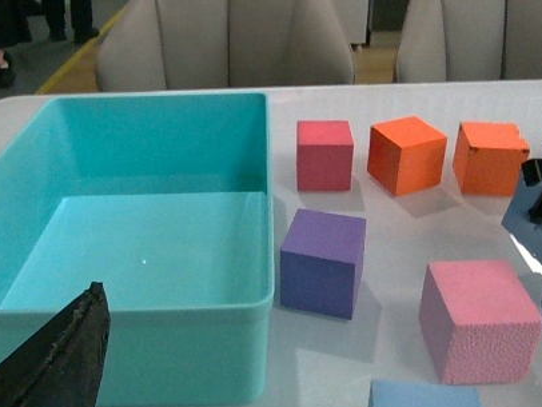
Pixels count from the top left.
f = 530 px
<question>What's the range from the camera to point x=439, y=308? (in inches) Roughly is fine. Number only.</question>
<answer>15</answer>
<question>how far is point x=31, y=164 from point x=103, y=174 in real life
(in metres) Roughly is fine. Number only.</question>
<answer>0.11</answer>
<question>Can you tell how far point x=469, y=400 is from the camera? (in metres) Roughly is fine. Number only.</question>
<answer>0.30</answer>
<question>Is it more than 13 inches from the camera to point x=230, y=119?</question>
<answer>Yes</answer>
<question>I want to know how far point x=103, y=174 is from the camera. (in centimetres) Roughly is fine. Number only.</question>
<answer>62</answer>
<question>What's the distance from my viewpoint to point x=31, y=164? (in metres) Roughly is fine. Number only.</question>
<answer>0.51</answer>
